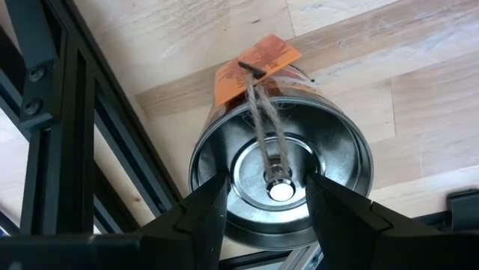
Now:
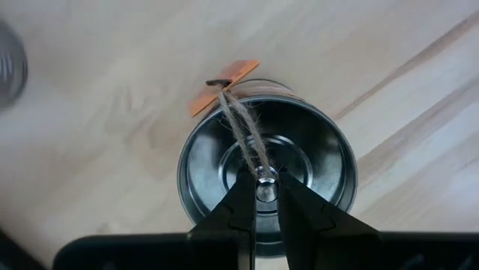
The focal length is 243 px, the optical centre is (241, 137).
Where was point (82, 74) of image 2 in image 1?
out of view
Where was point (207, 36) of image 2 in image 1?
out of view
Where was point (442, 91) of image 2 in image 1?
out of view
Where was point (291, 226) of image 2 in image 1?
on the gripper
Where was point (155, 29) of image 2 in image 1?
out of view
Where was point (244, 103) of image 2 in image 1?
moved
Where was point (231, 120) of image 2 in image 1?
moved
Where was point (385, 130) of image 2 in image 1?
out of view
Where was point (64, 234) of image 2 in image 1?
out of view
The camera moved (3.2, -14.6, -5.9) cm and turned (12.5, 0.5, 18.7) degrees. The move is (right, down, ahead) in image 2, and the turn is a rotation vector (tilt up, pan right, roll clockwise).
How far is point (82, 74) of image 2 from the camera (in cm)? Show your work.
Match in image 1: out of view, so can't triangulate
Estimated depth ≈ 18.5 cm
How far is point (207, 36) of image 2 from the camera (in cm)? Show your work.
Match in image 1: out of view, so can't triangulate
Estimated depth ≈ 18.6 cm
